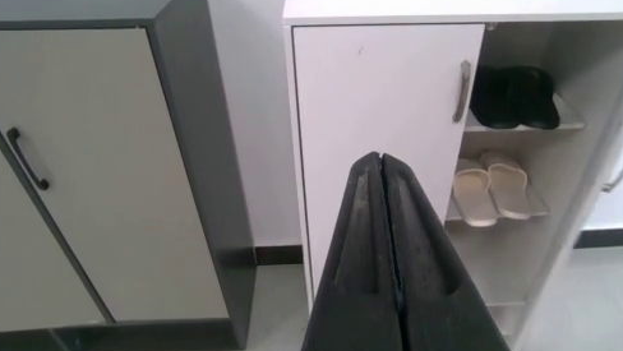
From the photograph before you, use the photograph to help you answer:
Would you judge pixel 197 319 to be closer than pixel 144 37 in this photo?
No

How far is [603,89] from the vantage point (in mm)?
633

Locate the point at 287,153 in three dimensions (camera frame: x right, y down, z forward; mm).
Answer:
(-55, -50, 986)

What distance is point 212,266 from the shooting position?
2.644 feet

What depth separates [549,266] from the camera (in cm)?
81.3

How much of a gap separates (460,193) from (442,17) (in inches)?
17.37

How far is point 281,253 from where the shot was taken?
118.9cm

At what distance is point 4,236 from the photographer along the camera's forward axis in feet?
2.500

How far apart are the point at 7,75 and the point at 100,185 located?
191 millimetres

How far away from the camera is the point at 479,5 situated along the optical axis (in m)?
0.544

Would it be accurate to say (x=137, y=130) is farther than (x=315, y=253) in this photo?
No

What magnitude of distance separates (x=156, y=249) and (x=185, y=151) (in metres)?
0.232

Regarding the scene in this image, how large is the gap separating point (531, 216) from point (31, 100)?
2.829 feet

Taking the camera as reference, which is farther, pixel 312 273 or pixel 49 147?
pixel 312 273

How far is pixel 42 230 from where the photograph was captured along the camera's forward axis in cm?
75.1

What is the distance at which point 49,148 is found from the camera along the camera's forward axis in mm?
649

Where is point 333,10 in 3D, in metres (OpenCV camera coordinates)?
(0.028, -0.210, 0.543)

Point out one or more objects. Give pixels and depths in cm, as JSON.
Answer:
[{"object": "black slippers", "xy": [515, 96], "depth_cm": 73.9}, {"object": "pale slippers", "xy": [501, 190], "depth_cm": 86.0}]
